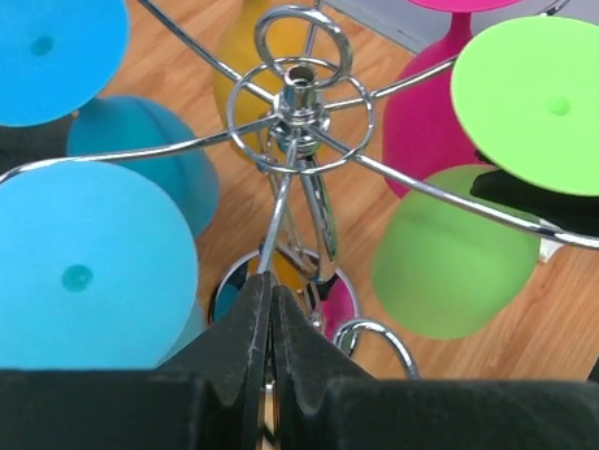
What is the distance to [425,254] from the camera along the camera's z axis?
25.5 cm

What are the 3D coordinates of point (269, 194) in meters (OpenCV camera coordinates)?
(-0.033, -0.033, 0.554)

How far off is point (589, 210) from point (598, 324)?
36.2cm

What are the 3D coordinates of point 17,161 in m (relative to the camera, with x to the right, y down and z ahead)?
(-0.185, -0.041, 0.322)

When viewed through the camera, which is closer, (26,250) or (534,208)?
(26,250)

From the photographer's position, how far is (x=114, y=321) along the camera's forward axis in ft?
0.479

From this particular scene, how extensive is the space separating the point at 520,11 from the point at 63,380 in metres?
0.683

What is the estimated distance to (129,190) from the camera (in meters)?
0.162

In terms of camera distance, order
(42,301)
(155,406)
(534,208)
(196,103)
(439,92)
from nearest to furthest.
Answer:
(155,406), (42,301), (534,208), (439,92), (196,103)

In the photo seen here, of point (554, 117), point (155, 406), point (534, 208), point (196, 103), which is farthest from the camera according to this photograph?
point (196, 103)

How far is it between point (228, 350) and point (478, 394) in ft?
0.203

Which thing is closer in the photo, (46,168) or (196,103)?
(46,168)

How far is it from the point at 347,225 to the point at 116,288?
15.93 inches

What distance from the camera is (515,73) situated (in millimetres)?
177

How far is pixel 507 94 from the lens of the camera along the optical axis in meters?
0.173

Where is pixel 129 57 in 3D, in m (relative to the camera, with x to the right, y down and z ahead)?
(-0.217, -0.213, 0.635)

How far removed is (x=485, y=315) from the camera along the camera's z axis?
269 millimetres

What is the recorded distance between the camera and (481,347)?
0.488 meters

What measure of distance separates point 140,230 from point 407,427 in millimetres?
138

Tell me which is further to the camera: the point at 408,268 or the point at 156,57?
the point at 156,57

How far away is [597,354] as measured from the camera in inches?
19.31

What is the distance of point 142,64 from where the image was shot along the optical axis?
0.631 meters

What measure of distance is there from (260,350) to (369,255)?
1.445 ft
